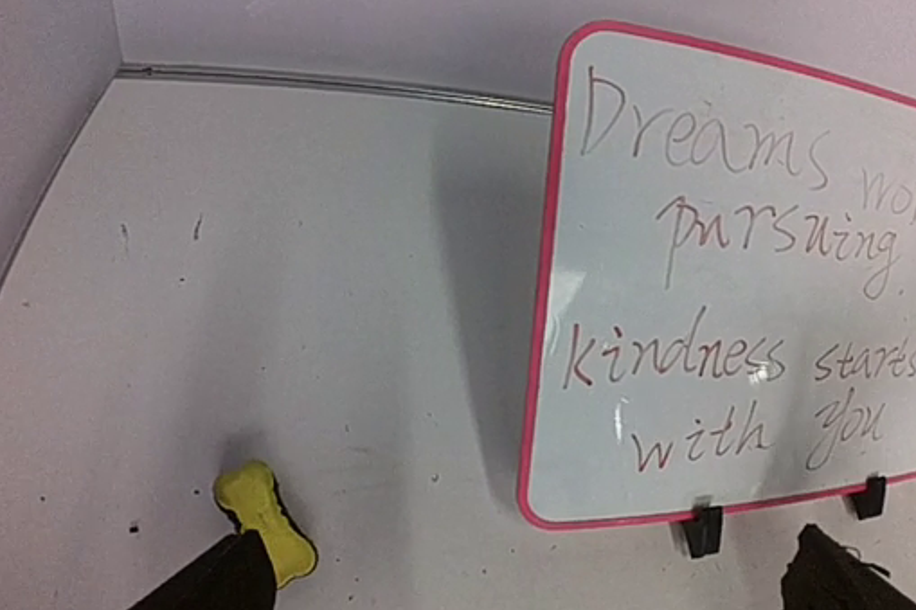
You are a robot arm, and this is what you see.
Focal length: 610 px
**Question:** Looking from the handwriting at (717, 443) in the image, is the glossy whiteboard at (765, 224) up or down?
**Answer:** up

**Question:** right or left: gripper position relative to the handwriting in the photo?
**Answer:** left

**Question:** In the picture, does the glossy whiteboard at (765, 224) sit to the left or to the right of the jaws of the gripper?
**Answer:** right

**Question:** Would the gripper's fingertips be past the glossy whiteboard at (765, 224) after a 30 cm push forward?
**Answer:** Yep.

